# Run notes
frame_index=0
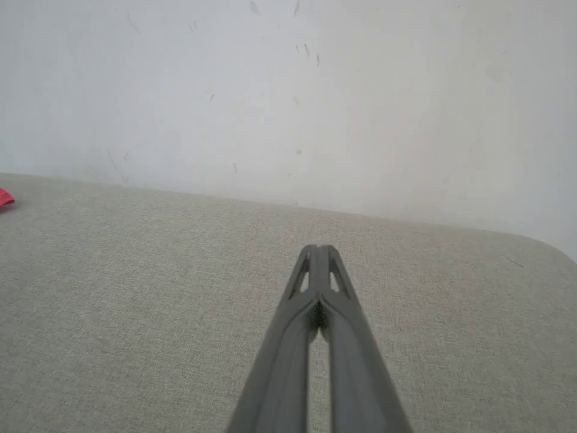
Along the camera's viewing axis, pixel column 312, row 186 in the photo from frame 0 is 22.8 in out.
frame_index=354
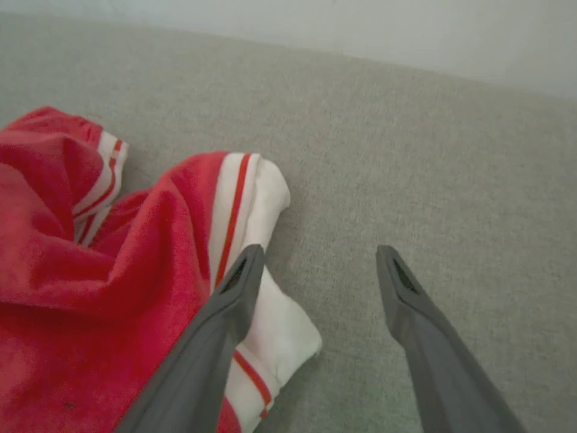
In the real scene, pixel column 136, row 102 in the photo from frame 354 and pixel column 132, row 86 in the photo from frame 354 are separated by 1.3 in, point to point.
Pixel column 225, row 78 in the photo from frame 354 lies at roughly 11.5 in from the camera.
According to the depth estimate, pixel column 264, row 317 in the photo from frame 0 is 10.6 in from the camera.
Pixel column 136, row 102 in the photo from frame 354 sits 10.6 in from the camera.
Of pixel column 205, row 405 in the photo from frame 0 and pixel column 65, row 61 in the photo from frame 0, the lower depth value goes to pixel column 205, row 405 in the photo from frame 0.
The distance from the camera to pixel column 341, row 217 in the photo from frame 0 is 17.0 in.
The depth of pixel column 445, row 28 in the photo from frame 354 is 13.4 in.
